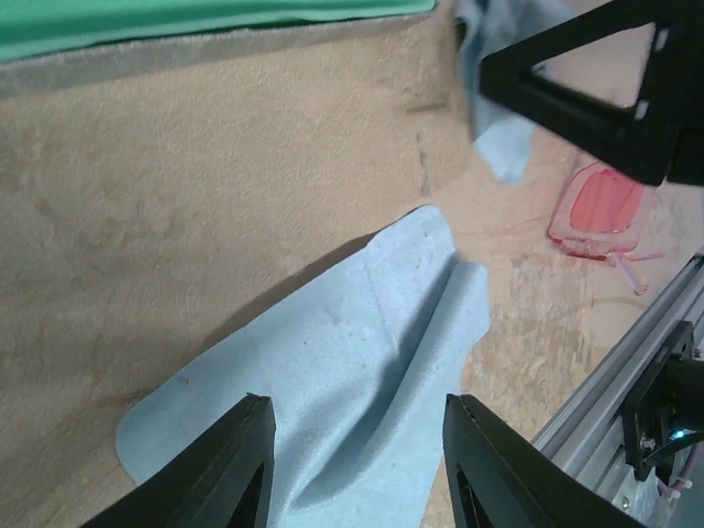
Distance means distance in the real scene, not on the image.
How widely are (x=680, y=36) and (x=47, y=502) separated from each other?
209 millimetres

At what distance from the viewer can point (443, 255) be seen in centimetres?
18.0

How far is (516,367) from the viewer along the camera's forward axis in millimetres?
222

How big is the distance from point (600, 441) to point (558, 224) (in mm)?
169

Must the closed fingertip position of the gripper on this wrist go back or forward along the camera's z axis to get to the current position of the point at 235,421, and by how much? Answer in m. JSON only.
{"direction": "back", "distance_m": 0.017}

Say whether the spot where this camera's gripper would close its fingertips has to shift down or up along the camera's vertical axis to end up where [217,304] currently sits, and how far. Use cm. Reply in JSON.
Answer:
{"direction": "up", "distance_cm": 2.3}

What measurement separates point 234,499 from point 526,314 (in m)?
0.191

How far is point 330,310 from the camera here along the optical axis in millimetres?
140

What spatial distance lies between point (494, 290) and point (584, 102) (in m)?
0.089

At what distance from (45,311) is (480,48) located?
0.188 metres

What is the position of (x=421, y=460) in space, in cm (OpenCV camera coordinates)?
(2.7, 7.6, 16.6)

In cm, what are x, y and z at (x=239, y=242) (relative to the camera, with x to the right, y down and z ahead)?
(-3.2, -0.6, 11.9)

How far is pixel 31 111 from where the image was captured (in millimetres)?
88

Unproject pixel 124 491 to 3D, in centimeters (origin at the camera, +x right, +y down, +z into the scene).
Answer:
(-5.3, 5.3, 9.9)

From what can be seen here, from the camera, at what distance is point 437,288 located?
0.177m

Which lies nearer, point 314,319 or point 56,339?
point 56,339

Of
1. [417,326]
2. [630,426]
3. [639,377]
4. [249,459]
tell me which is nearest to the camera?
[249,459]

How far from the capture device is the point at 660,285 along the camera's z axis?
0.408 metres

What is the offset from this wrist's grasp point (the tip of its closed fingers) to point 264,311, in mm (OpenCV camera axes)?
(-27, -20, 29)

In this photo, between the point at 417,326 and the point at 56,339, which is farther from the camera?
the point at 417,326

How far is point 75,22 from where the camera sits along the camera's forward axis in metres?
0.092

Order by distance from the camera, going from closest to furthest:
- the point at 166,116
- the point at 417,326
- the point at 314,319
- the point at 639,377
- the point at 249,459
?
the point at 249,459 → the point at 166,116 → the point at 314,319 → the point at 417,326 → the point at 639,377

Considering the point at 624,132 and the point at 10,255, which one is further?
the point at 624,132

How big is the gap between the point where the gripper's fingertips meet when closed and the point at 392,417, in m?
0.058

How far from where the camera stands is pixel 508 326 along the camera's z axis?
8.50 inches

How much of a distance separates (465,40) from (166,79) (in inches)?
5.19

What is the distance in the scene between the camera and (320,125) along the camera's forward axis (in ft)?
0.451
